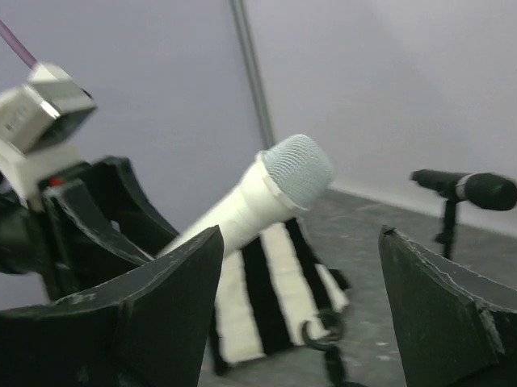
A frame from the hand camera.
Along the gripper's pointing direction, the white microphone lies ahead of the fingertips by 5.9 cm.
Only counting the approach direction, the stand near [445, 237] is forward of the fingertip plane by 20.0 cm.
